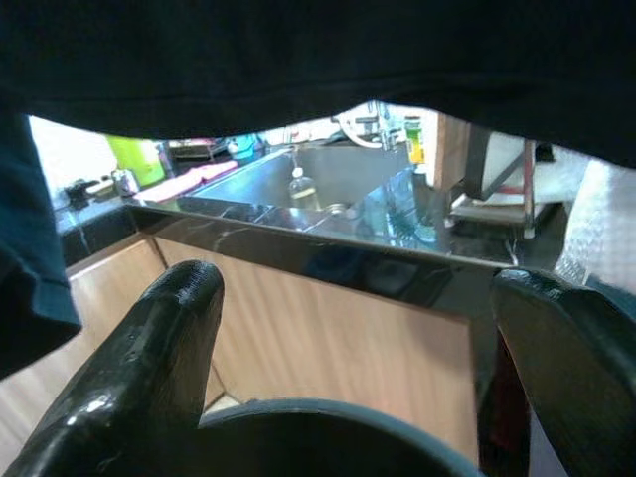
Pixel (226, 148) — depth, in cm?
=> roughly 123.4 centimeters
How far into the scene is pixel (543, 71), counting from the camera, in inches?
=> roughly 3.7 inches
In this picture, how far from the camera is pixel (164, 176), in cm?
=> roughly 113.4 centimeters
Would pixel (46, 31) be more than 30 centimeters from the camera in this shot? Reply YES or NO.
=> NO
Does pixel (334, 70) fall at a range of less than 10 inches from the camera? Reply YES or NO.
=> YES
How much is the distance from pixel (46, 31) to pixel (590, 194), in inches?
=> roughly 13.3 inches
